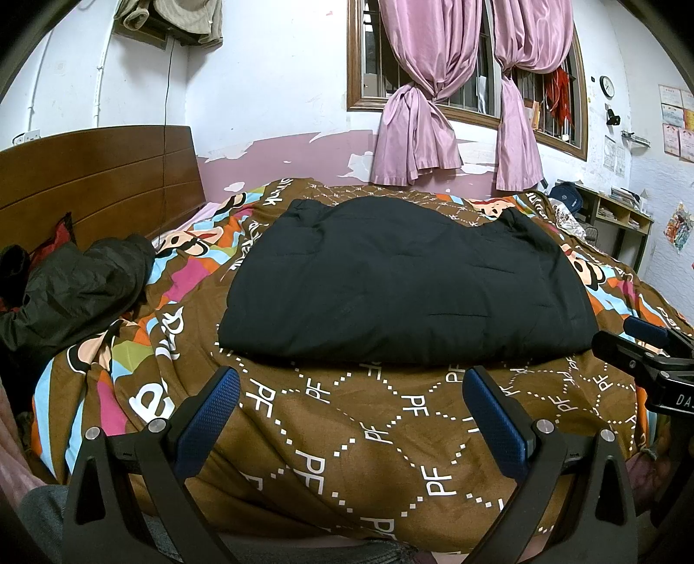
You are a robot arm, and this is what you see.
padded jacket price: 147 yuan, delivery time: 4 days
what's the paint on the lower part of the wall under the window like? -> patchy and peeling
How far apart are the large black padded garment at (404,278) and pixel (218,234) in real space, point to point (cm)? Just the number. -> 70.3
Going by depth from the camera, is pixel (400,316) the nearer one relative to pixel (177,424)? Answer yes or no. -> no
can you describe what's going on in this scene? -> it's a bedroom seen from behind a gripper, with a folded black padded item lying on a bed covered in a colorful brown patterned cover. there's a wooden headboard on the left with dark clothing near it, and a window with tied pink curtains at the back. on the right there's a small desk, a wall clock and some papers on the wall.
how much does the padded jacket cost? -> 147 yuan
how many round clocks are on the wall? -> one
